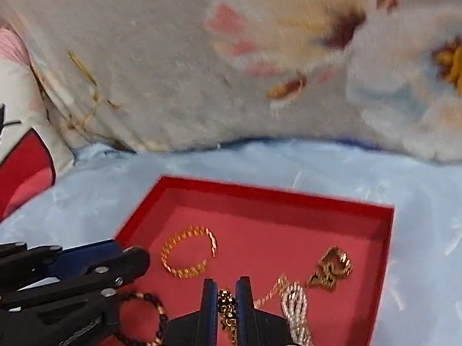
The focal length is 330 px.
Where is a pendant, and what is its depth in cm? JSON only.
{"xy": [331, 268], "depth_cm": 27.0}
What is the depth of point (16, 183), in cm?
45.2
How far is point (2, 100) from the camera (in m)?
0.432
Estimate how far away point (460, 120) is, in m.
0.281
